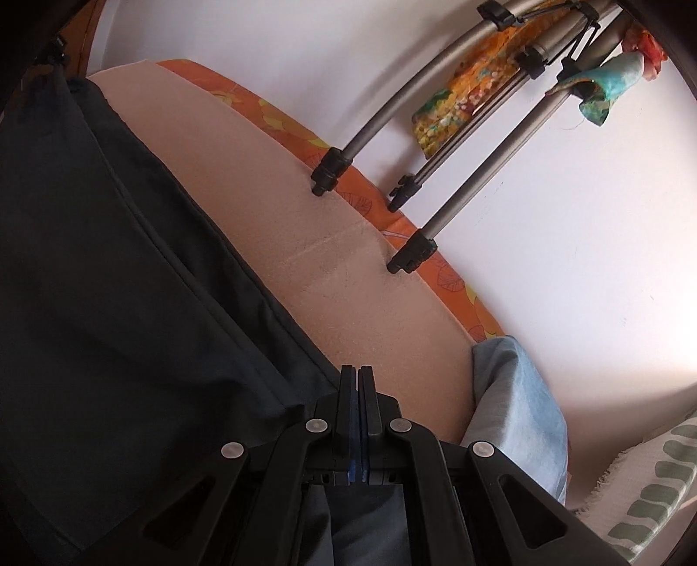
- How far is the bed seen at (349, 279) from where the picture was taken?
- About 22.5 cm.
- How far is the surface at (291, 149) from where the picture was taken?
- About 27.1 cm.
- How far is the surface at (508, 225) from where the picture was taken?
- About 25.7 cm.
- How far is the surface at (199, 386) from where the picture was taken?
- About 11.7 cm.
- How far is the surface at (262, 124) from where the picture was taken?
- About 27.2 cm.
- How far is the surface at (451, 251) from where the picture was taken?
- About 31.4 cm.
